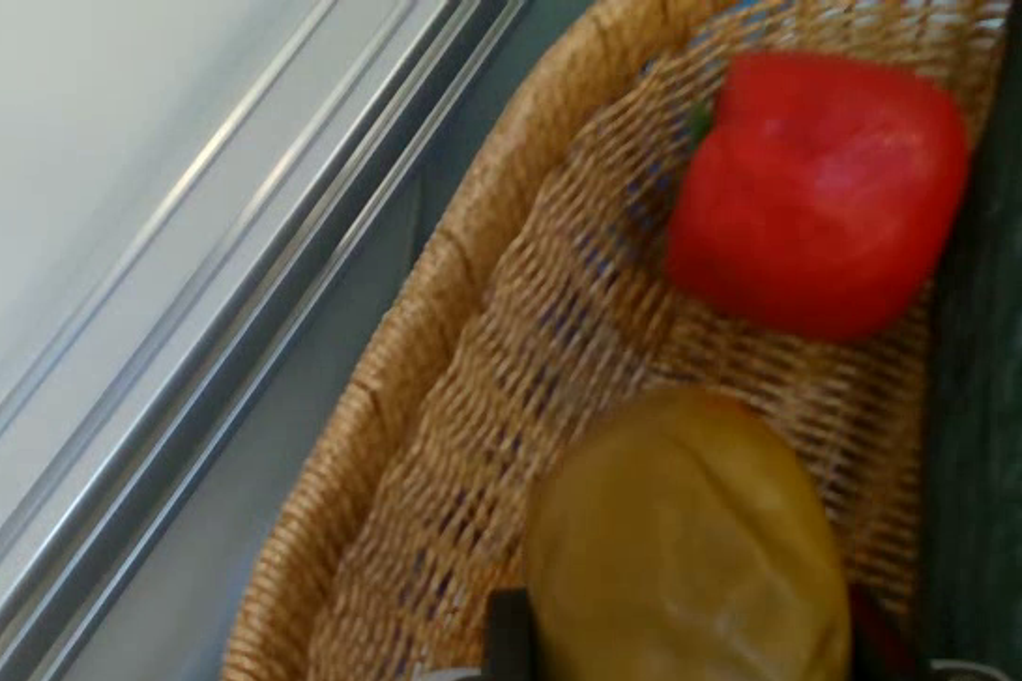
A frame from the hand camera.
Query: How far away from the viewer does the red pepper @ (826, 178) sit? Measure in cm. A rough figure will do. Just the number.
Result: 26
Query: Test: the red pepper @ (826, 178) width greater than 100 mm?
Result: nope
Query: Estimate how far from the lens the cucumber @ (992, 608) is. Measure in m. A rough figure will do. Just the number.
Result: 0.23
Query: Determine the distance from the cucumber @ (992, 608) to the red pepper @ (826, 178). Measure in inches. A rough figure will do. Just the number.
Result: 4
